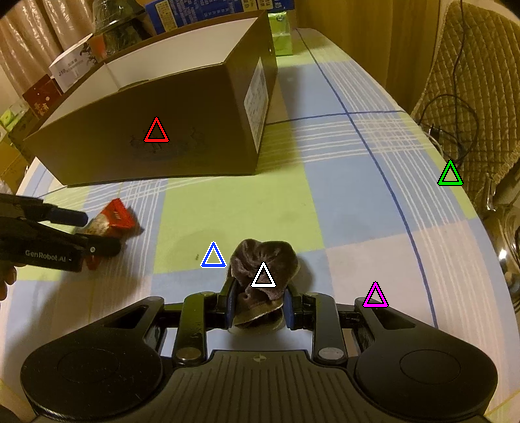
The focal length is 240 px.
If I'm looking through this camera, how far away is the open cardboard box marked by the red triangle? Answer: roughly 19.8 centimetres
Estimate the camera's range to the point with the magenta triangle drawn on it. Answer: roughly 15.8 centimetres
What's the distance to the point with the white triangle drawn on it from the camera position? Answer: roughly 12.6 centimetres
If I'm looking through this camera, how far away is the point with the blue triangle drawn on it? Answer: roughly 20.0 centimetres
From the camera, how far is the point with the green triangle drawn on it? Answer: roughly 20.0 centimetres
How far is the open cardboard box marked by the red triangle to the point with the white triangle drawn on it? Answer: roughly 16.6 centimetres
